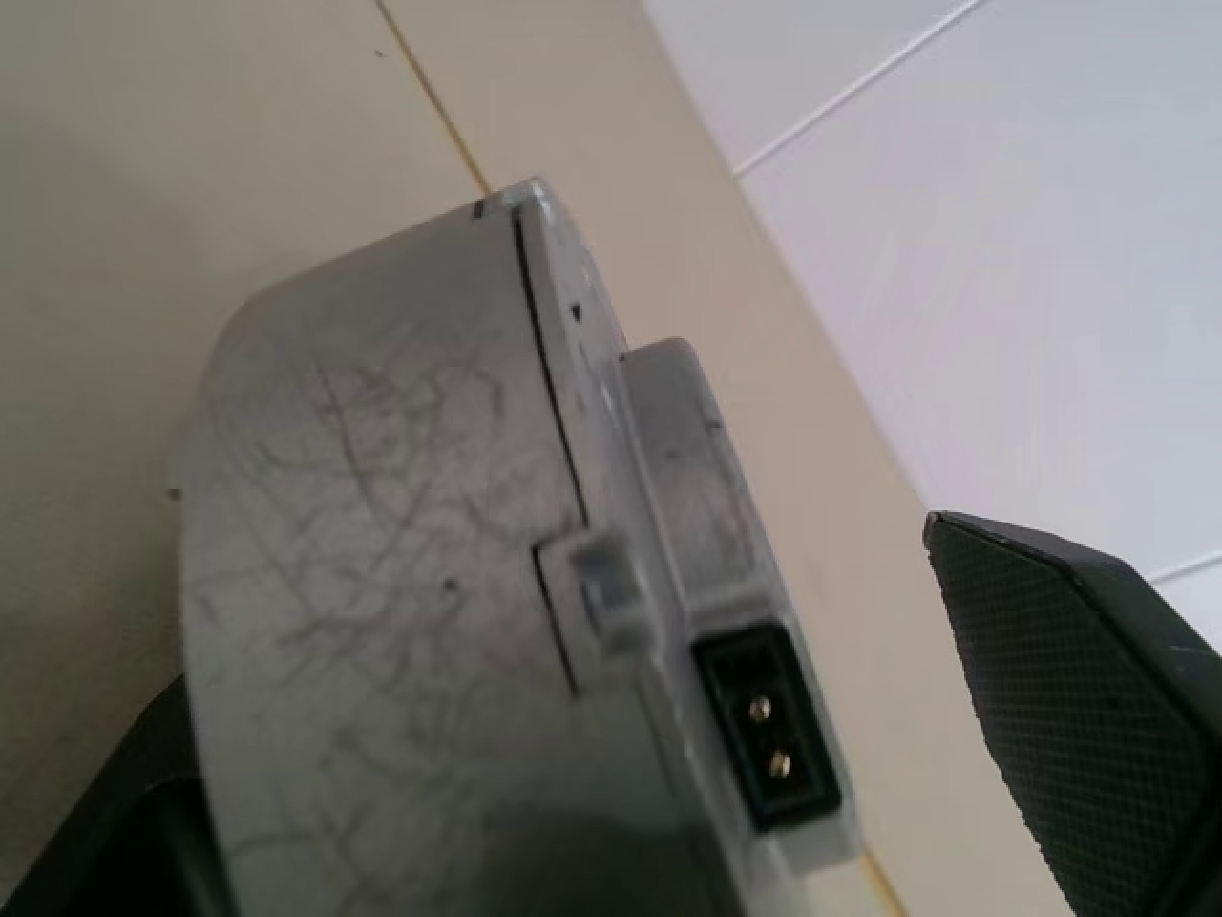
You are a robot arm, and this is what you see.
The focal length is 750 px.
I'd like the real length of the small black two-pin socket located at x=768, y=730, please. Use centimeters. about 1.6 cm
